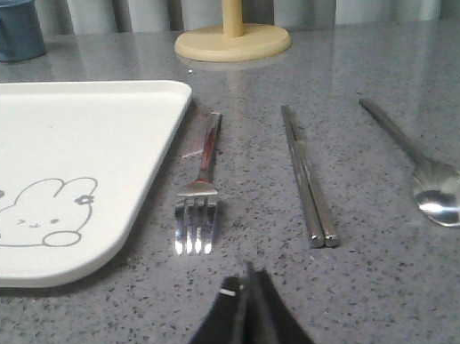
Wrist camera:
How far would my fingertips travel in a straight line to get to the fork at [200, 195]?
136 millimeters
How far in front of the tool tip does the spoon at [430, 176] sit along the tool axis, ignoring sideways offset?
158 millimeters
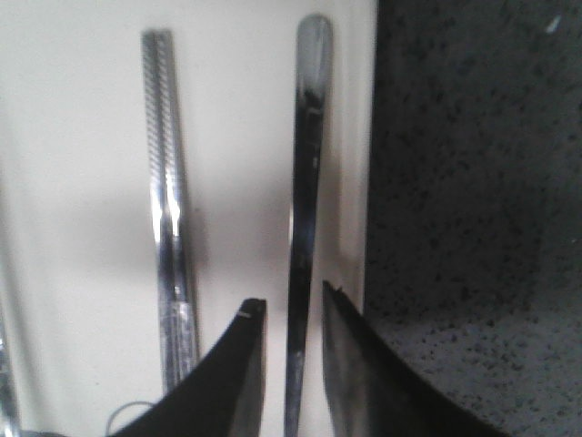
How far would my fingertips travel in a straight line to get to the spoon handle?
47 millimeters
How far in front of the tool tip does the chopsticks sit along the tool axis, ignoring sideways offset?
28 millimeters
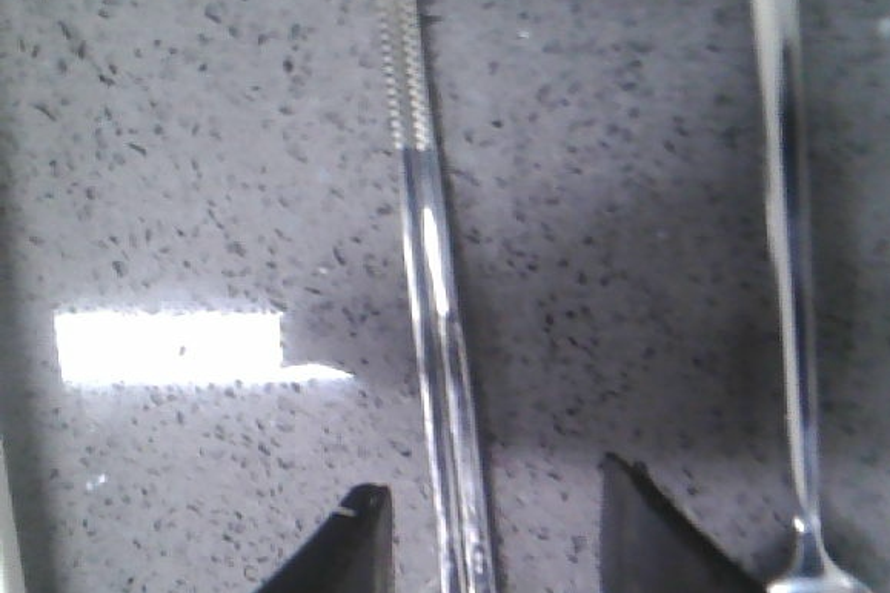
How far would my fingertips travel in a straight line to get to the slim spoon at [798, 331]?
84 millimeters
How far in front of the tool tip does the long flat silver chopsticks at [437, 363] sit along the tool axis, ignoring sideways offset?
52 millimeters
